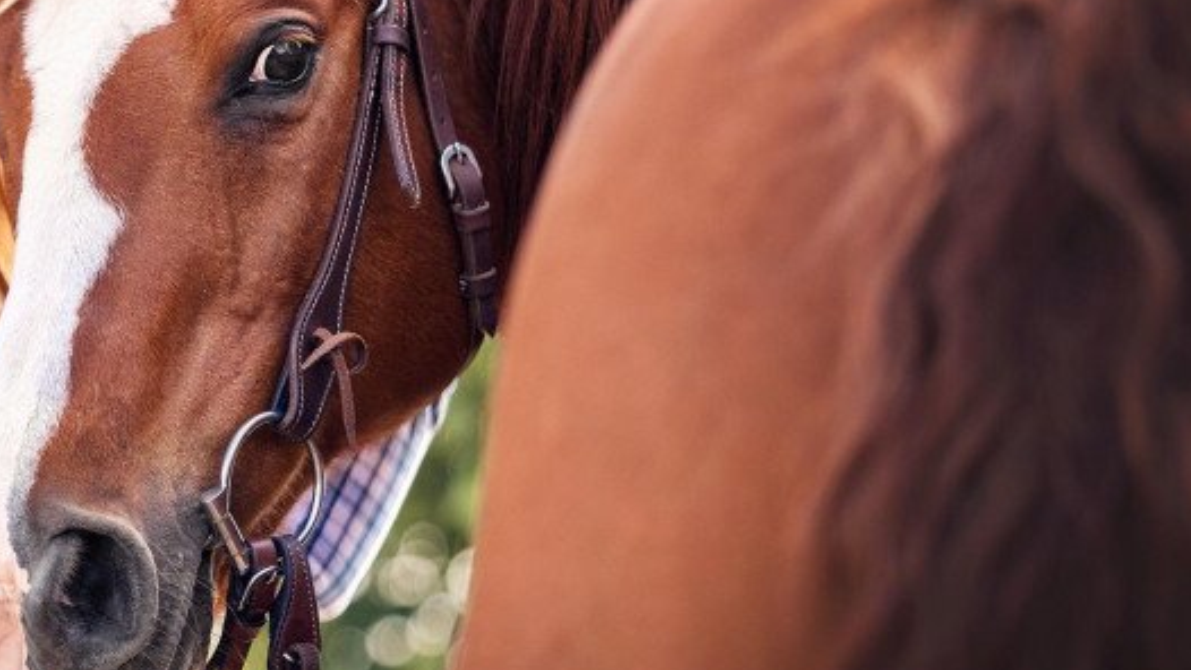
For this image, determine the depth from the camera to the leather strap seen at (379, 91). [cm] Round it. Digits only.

138

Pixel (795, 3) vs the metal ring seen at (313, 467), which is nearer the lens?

pixel (795, 3)

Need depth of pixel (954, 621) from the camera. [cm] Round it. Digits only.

83

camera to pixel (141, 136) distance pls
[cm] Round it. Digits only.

129

